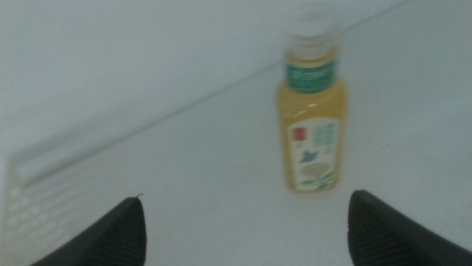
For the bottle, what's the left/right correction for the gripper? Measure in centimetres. Estimate: 5.9 cm right.
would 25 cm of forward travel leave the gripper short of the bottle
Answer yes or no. No
